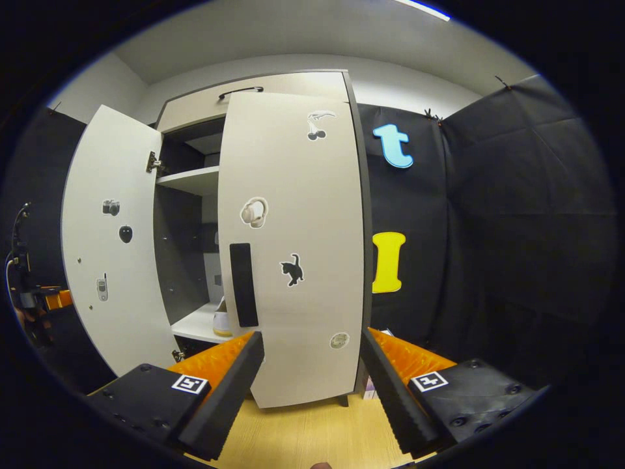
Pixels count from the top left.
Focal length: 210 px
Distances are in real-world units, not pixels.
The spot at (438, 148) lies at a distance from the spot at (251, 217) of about one hundred thirteen centimetres.
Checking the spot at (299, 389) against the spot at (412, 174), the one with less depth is the spot at (299, 389).
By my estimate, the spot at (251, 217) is thirty-four centimetres from the camera.
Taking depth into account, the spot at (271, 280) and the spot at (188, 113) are fifty-one centimetres apart.
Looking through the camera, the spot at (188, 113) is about thirty-eight centimetres away.
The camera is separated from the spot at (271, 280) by thirty-five centimetres.
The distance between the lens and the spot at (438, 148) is ninety-three centimetres.
